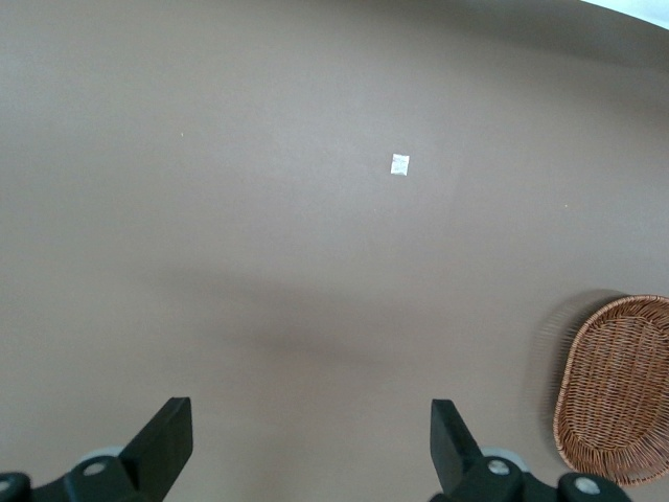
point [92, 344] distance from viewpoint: 23.8 in.
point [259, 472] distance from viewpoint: 25.2 in.
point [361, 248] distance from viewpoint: 23.7 in.
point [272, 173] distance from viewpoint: 22.9 in.
